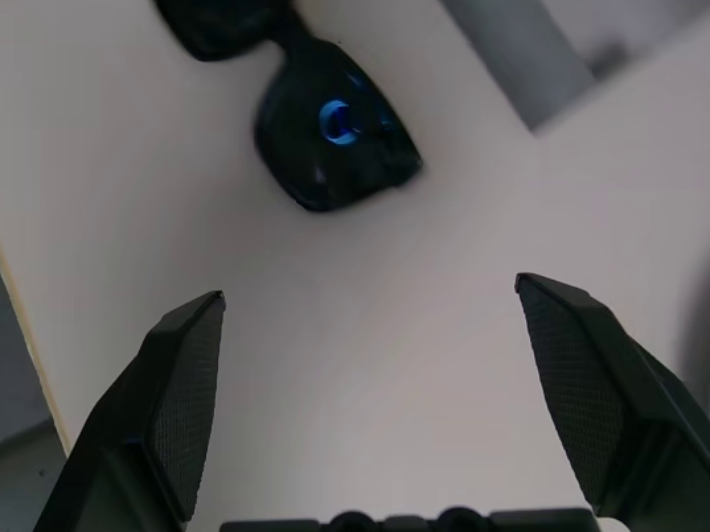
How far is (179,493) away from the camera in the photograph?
0.086 metres

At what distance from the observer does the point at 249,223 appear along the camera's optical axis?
8.27 inches

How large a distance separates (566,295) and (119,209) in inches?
6.73

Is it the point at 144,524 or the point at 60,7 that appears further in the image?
the point at 60,7

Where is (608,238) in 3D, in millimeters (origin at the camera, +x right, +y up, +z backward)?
(108, 12, -226)

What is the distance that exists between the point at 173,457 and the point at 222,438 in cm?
12.4

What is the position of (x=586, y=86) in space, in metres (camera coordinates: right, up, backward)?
(0.098, 0.077, -0.226)

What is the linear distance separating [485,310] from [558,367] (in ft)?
0.375

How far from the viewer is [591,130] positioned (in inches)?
9.00

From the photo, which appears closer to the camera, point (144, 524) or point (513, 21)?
point (144, 524)

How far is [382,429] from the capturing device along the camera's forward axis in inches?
8.25

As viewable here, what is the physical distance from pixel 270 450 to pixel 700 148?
0.225 metres

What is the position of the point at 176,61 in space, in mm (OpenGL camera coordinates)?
(-74, 85, -212)

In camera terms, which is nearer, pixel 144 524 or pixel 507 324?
pixel 144 524

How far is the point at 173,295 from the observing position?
0.204m

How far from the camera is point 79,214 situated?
0.665 feet

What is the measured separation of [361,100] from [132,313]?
0.402ft

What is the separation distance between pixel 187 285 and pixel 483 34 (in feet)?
0.540

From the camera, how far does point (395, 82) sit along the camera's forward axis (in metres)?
0.221

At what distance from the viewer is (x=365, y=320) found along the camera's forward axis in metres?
0.212

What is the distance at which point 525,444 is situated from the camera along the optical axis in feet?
0.707
